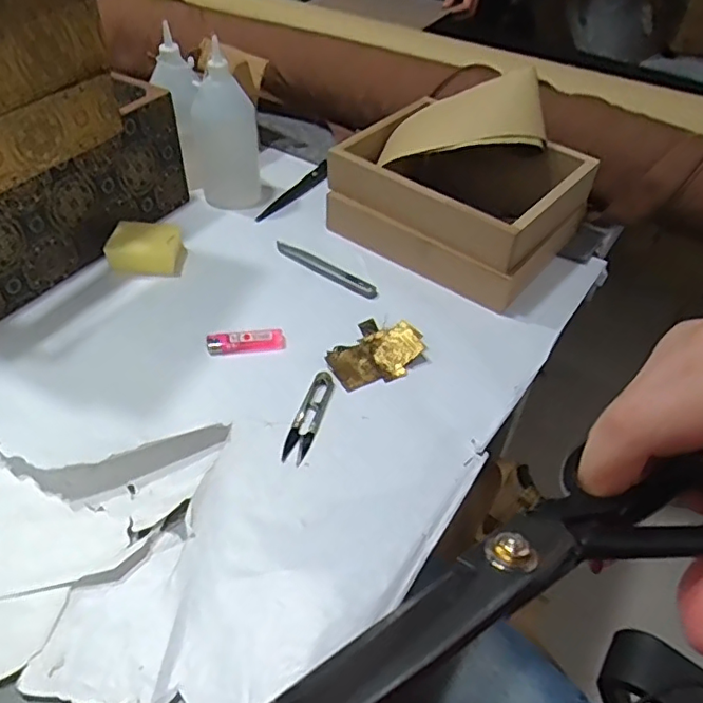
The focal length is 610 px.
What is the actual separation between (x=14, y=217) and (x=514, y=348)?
515 millimetres

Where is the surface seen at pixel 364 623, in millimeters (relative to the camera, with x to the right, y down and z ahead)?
(9, 191, 429)

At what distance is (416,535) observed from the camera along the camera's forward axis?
1.565 ft

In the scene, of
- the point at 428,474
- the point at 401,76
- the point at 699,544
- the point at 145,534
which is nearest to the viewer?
the point at 699,544

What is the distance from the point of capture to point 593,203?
0.775 meters

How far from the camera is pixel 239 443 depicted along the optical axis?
53.8 centimetres

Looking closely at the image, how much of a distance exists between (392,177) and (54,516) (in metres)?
0.463

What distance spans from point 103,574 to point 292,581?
0.451 ft

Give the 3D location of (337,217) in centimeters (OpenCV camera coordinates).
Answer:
(-1.7, -16.4, 75.1)

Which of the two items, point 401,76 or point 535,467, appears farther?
point 535,467

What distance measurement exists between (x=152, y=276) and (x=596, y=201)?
0.549 m

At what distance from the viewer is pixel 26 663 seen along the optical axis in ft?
1.335

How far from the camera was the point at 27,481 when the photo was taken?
0.505 metres

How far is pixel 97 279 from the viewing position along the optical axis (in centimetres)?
68.2

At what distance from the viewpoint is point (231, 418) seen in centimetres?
55.8

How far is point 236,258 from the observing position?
72.9 centimetres

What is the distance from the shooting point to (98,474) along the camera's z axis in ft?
1.670

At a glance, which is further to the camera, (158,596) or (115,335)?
(115,335)

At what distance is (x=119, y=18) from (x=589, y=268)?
83.9 cm

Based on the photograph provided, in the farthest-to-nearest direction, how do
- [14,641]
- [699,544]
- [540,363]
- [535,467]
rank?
[535,467] → [540,363] → [14,641] → [699,544]

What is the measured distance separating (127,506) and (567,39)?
5.745 feet

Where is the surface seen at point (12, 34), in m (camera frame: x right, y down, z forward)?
(-0.272, -0.254, 0.490)

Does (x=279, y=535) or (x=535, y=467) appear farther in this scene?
(x=535, y=467)
